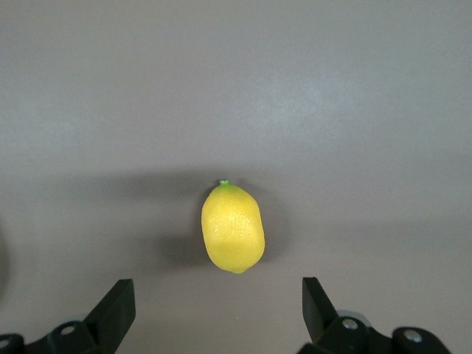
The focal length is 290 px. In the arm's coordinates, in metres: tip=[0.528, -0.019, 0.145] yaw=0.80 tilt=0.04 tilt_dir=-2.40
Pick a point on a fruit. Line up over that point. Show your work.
Fruit: pixel (234, 228)
Where the gripper would land: (229, 234)
Offset right in the image ≈ 0.005 m
Offset up in the image ≈ 0.005 m
Image right, in the arm's axes = (cos(yaw), sin(yaw)) = (cos(0.80), sin(0.80)) = (0.697, 0.717)
Image up, in the arm's axes = (-sin(yaw), cos(yaw)) = (-0.717, 0.697)
Move = offset right × image right + offset up × image up = 0.005 × (0.697, 0.717) + 0.005 × (-0.717, 0.697) = (0.000, 0.007) m
Target = tip + move = (0.528, -0.019) + (0.000, 0.007) = (0.528, -0.012) m
Length of the move = √(0.000² + 0.007²) = 0.007 m
Already lined up (within 0.02 m)? 0.007 < 0.02, so yes
